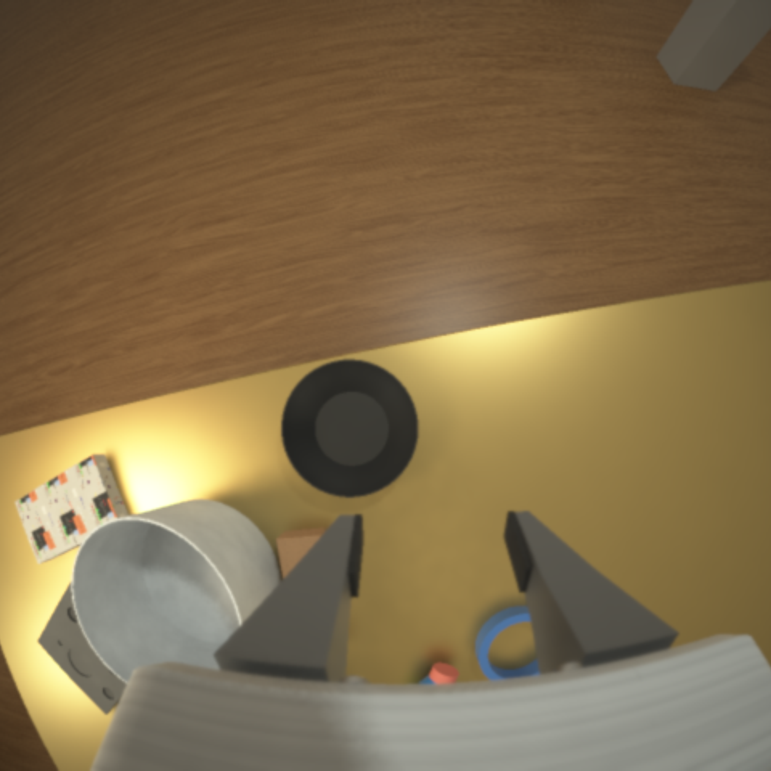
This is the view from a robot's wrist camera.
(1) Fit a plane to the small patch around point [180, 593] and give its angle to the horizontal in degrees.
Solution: 0
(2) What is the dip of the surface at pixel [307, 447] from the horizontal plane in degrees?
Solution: 45
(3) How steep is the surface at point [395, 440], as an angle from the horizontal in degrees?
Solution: 45
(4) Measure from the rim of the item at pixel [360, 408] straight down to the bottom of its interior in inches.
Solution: 1.2
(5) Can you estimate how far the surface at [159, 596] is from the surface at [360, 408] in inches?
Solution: 13.2
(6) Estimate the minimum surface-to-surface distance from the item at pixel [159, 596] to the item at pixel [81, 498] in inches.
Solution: 0.9
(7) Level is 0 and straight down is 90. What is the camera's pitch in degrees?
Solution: 83
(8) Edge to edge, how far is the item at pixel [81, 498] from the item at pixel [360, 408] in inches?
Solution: 8.9
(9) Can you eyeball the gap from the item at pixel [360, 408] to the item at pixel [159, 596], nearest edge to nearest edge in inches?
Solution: 3.3
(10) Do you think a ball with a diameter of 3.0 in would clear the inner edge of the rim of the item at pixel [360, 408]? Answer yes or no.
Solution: Yes.
